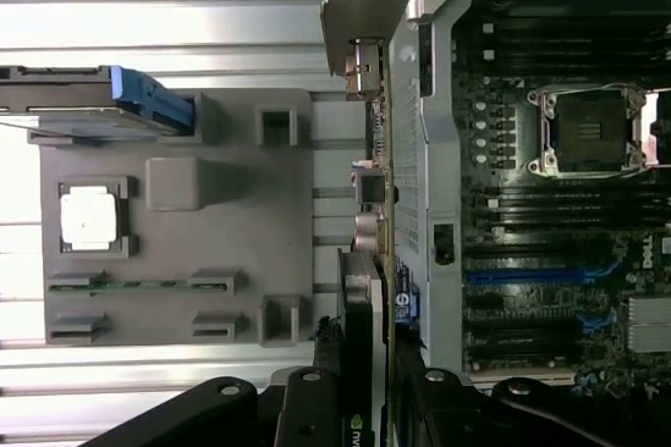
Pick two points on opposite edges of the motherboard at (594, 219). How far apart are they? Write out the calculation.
Actual span ≈ 30.3 cm
Opposite edges: (594, 20), (594, 393)
Span in pixels = 393 - 20 = 373 px
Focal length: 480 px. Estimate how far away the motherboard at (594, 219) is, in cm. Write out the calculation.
Distance from the camera = focal length * actual span / span in pixels = 480 * 30.3 / 373 = 39.0 cm
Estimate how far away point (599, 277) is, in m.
0.388
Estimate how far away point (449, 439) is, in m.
0.081
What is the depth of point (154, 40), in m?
0.392
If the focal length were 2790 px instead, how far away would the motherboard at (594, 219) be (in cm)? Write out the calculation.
Distance from the camera = focal length * actual span / span in pixels = 2790 * 30.3 / 373 = 226.6 cm
